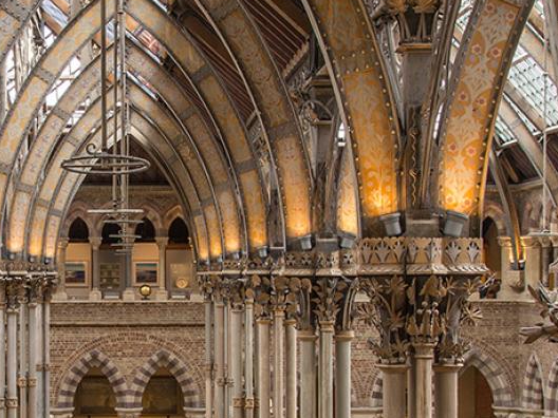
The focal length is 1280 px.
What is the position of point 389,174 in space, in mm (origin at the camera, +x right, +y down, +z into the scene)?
(744, -231, 8984)

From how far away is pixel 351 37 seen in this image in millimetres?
8756

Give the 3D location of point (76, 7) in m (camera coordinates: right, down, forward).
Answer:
(-2.75, -2.74, 17.39)

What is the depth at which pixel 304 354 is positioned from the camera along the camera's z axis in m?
14.3

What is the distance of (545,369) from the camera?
1140 inches

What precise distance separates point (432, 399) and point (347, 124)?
203 centimetres

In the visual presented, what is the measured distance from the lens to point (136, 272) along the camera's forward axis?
3701 centimetres

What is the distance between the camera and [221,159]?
67.5 ft

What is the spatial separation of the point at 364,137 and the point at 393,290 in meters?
1.07

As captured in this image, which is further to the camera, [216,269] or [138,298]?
[138,298]

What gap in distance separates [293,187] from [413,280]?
15.2 feet

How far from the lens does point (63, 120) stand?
60.4ft

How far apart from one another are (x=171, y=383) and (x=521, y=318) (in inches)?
436

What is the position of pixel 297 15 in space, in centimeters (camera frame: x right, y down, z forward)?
(18, -206, 1393)

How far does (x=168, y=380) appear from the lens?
120ft

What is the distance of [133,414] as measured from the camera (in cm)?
3237

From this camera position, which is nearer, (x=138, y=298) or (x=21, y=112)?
(x=21, y=112)

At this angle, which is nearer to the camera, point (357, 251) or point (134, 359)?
point (357, 251)

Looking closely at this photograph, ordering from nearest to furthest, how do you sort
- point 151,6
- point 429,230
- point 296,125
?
1. point 429,230
2. point 296,125
3. point 151,6

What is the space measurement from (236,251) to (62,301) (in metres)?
12.3

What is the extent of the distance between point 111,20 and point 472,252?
891 cm

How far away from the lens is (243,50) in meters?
12.4

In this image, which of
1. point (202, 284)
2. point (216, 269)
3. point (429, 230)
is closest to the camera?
point (429, 230)
